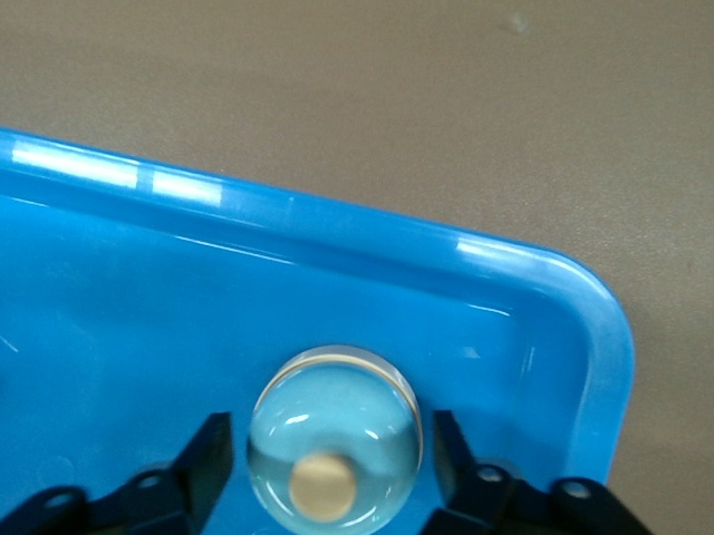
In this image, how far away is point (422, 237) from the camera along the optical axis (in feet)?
0.434

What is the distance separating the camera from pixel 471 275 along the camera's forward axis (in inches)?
5.26

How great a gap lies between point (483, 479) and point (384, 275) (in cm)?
7.6

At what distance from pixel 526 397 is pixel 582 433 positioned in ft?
0.082

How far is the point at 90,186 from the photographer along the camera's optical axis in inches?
5.50

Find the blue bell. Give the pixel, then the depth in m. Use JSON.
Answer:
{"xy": [334, 429], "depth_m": 0.132}

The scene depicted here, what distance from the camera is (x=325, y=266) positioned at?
0.541 feet

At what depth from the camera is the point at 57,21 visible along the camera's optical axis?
172mm

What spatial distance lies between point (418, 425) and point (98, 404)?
0.427ft

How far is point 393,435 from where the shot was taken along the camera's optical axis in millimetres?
135

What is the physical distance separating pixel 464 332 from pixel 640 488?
91 millimetres

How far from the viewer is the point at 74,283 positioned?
173 millimetres

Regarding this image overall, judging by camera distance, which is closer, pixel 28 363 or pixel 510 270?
pixel 510 270

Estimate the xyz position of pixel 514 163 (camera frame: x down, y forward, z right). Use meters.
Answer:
(-0.040, 0.163, 0.059)

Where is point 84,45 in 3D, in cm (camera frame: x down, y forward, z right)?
(-9.0, 17.2, -11.1)

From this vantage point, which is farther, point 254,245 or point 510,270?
point 254,245

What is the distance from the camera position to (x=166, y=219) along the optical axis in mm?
160
